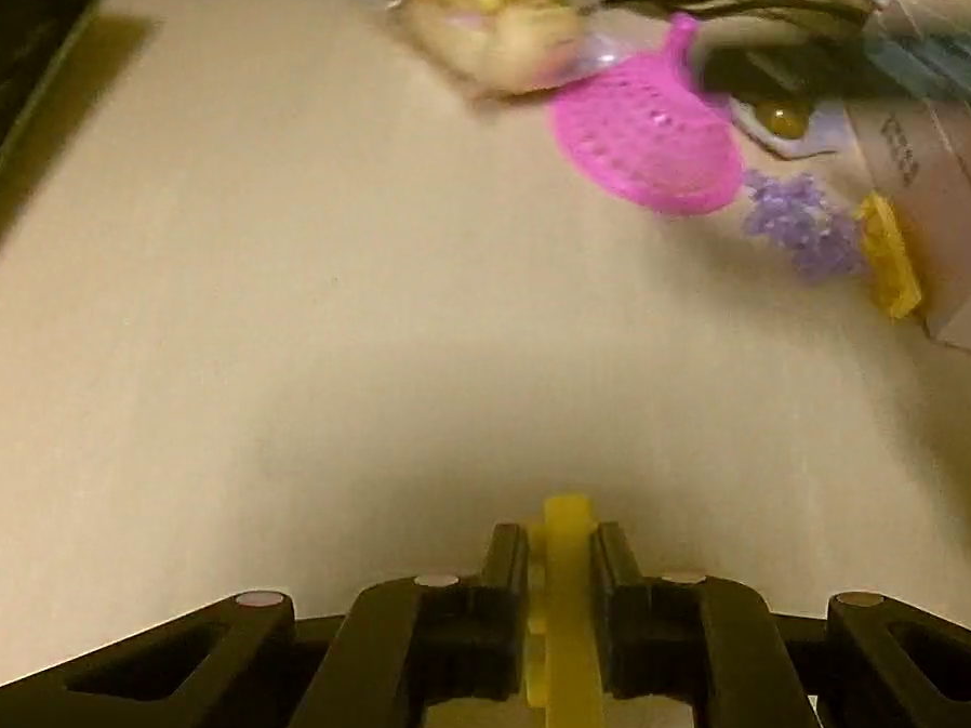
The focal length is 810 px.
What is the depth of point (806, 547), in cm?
23.4
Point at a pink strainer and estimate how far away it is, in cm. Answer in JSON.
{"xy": [636, 123], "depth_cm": 29.6}
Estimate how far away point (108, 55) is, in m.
0.261
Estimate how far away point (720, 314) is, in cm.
28.2
